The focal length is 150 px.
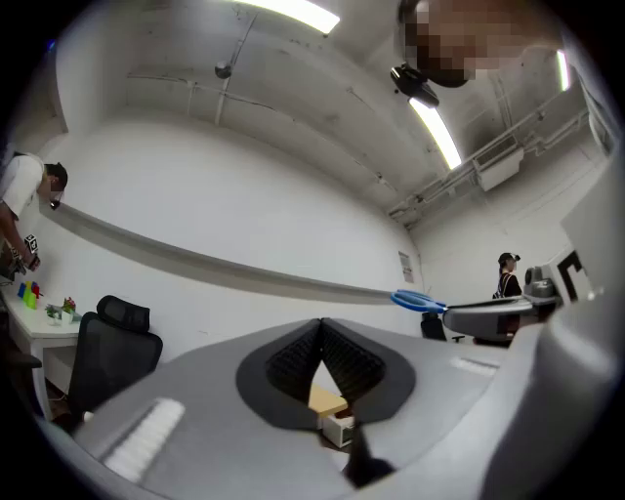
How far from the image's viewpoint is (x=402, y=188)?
7.962 feet

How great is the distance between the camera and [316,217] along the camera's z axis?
1548 millimetres

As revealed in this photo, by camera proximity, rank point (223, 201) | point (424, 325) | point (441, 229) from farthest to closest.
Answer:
point (441, 229) > point (424, 325) > point (223, 201)

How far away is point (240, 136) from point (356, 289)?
2.269m

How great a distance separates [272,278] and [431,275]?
117.73 inches

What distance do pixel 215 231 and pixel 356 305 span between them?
156.2cm

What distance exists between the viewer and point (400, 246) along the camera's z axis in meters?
2.540

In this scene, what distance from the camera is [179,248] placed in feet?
2.491

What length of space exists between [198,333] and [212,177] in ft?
4.010

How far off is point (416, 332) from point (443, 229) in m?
2.137

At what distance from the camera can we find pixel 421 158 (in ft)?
6.026

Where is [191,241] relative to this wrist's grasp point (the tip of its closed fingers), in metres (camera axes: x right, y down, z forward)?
(-0.812, -0.101, 0.692)

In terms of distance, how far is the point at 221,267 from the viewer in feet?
3.268

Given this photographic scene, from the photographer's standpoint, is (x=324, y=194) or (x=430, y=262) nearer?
(x=324, y=194)

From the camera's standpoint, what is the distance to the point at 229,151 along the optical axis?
125.0cm

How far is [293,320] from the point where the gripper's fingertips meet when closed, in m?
1.179

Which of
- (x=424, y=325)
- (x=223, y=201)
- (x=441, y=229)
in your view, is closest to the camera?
(x=223, y=201)

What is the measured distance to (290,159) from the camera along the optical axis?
1.729 m

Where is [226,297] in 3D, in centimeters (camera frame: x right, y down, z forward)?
(-63.4, 34.9, 93.6)

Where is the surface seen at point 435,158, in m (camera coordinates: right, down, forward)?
(1.957, -1.470, 1.768)

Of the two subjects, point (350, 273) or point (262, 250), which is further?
point (350, 273)

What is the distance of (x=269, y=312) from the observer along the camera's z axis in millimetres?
1064

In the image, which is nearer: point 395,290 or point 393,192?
point 395,290

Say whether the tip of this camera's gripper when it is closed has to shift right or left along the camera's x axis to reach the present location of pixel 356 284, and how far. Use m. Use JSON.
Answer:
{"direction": "right", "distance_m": 0.434}

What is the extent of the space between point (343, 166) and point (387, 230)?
132.6cm

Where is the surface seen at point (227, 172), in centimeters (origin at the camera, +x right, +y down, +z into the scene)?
(-80.4, -70.5, 114.7)

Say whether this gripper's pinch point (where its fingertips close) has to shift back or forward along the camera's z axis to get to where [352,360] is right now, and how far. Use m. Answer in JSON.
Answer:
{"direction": "back", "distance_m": 0.037}
